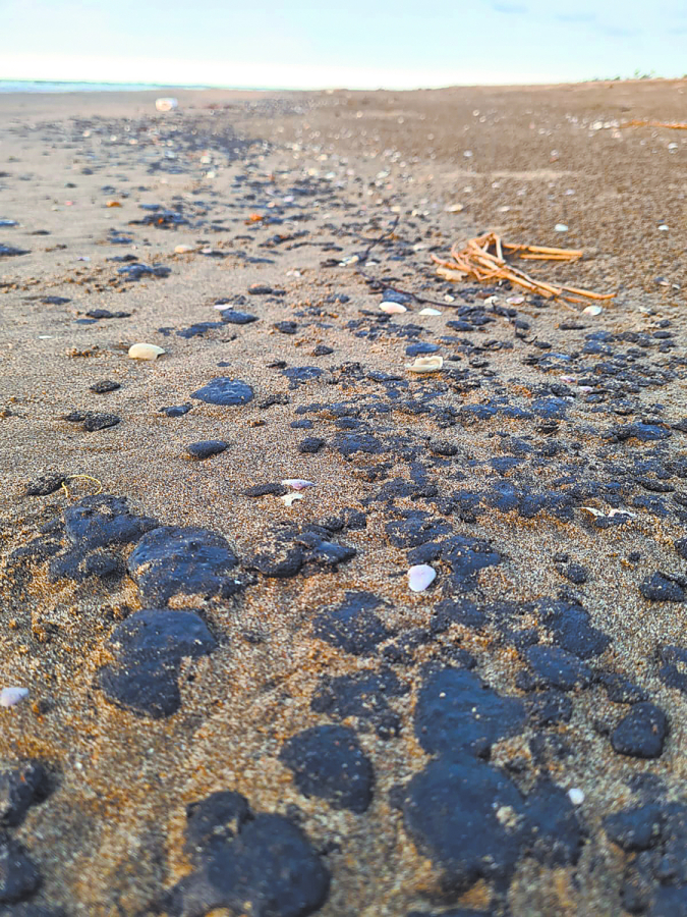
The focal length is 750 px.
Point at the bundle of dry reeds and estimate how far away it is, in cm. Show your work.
Pixel: (497, 267)
Endpoints: (434, 255), (613, 293)
Size in pixels = √((613 - 434)² + (293 - 255)²) = 183 px
Physical size ≈ 26.0 cm
Distance from the camera = focal length × physical size / size in pixels = 750 × 26.0 / 183 = 106.6 cm
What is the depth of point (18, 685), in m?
0.442
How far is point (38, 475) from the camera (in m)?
0.580
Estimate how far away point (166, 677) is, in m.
0.442
